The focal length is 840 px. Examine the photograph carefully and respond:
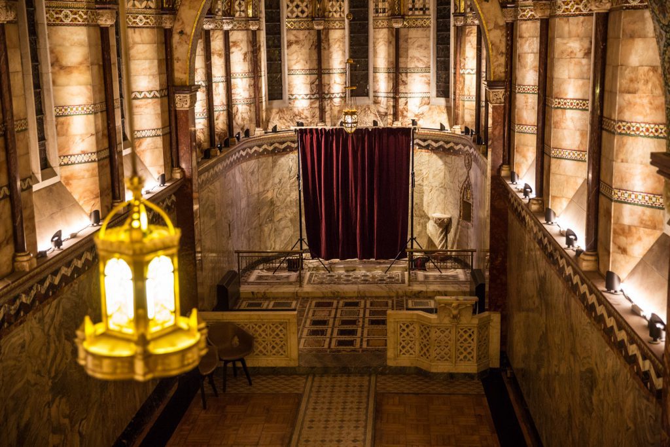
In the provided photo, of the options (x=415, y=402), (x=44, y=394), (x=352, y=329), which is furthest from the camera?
(x=352, y=329)

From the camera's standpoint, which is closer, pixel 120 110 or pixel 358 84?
pixel 120 110

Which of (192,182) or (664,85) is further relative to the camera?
(192,182)

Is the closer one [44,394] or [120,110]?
[44,394]

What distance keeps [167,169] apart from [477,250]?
5.23 metres

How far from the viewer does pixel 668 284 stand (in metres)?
5.10

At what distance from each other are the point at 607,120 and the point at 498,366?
5.40m

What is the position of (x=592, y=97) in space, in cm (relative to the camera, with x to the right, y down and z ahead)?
(228, -112, 742)

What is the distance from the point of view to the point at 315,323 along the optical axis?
1307 centimetres

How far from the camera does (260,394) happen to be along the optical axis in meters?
11.0

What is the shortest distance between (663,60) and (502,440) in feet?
19.3

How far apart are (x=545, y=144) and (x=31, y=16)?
19.2 feet

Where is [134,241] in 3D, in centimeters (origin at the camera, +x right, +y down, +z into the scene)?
(-89, 8, 371)

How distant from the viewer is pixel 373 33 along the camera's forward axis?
53.9ft

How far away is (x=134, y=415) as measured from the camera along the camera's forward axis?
393 inches

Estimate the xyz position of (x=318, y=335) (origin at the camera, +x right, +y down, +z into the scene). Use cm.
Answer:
(-24, 168, 1258)

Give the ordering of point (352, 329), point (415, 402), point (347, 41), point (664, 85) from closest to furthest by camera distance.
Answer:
point (664, 85) → point (415, 402) → point (352, 329) → point (347, 41)

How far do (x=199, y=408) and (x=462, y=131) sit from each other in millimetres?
7117

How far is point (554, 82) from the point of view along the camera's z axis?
931cm

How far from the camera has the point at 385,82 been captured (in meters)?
16.5

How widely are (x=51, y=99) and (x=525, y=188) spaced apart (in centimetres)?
564

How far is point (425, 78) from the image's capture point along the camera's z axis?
53.3ft

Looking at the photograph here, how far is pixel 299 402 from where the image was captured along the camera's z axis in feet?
35.3
